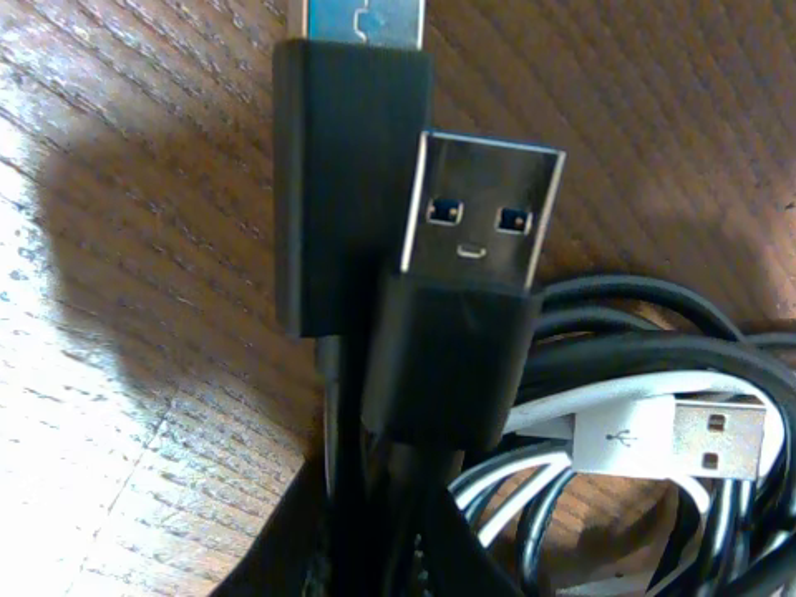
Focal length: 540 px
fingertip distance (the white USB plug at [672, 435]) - 2.1 inches
